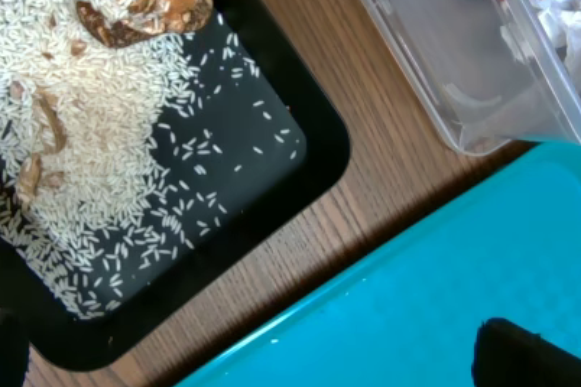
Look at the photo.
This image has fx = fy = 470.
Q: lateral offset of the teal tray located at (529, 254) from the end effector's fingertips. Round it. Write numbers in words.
right nineteen centimetres
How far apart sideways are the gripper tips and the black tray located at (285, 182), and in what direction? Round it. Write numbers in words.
right two centimetres
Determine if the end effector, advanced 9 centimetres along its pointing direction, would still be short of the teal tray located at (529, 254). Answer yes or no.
yes
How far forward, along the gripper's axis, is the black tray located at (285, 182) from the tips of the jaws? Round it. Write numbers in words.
seventeen centimetres
